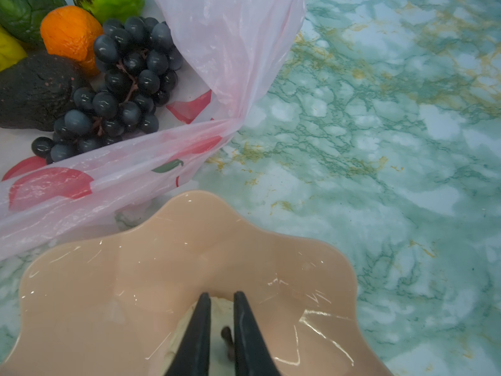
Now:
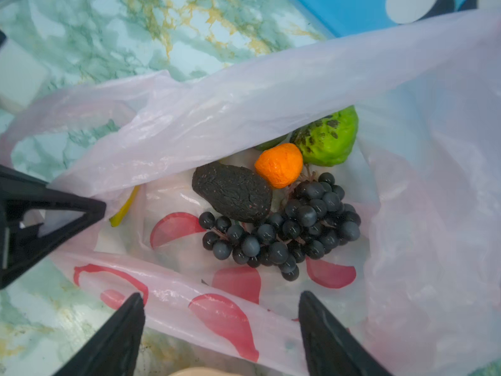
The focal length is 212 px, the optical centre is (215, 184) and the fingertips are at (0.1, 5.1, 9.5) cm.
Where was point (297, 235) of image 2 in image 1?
[124, 82]
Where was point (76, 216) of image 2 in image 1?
out of view
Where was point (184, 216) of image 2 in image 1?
[25, 163]
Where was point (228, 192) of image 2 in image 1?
[14, 88]
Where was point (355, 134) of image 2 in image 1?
out of view
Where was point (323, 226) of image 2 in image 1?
[142, 54]
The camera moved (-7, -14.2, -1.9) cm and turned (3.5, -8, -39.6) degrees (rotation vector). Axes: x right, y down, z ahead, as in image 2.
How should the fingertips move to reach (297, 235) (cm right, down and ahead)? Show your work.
Match in image 1: (124, 82)
Lens distortion: small
Corrected for the turn = (124, 82) rotated by (-3.5, 8, 39.6) degrees = (233, 76)
Parallax in y = 76 - 235 = -159 px
Pixels from centre = 76 - 184 = -108 px
Depth = (focal length · move down - pixels from centre · move ahead) / parallax = (212 · (-14.2) - (-108) · (-1.9)) / (-159) = (-3010.4 - 205.2) / (-159) = -3215.6 / (-159) = 20.2 cm
Right of the camera ≈ 7.8 cm
Down from the camera ≈ 4.6 cm
From the fingertips = (right, down, depth) - fingertips = (7.8, 4.6, 20.2) - (0.1, 5.1, 9.5) = (7.7, -0.5, 10.7) cm
Between the fingers? no
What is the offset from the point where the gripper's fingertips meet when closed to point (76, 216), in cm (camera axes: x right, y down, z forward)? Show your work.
Match in image 1: out of view, so can't triangulate
Depth by eye ≈ 16.8 cm
Right of the camera ≈ -11.1 cm
Down from the camera ≈ 2.4 cm
From the fingertips = (right, down, depth) - fingertips = (-11.1, 2.4, 16.8) - (0.1, 5.1, 9.5) = (-11.2, -2.7, 7.3) cm
Between the fingers? no
